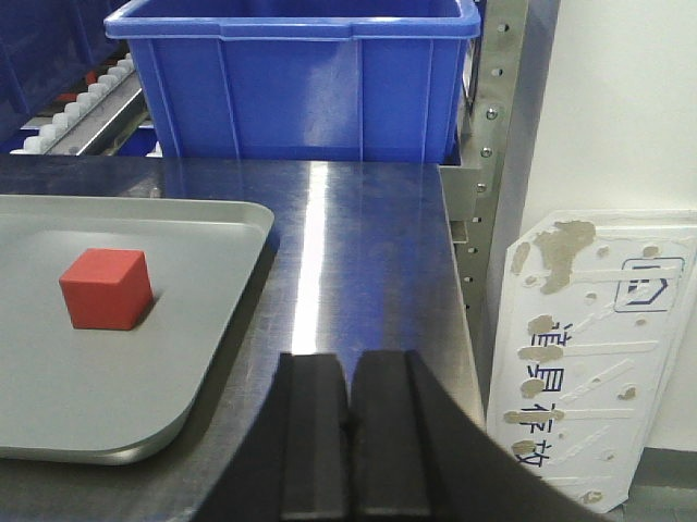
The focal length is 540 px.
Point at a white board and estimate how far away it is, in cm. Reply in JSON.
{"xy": [592, 347], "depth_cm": 88.3}
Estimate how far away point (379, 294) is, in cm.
36.2
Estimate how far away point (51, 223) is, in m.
0.443
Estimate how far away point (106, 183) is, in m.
0.531
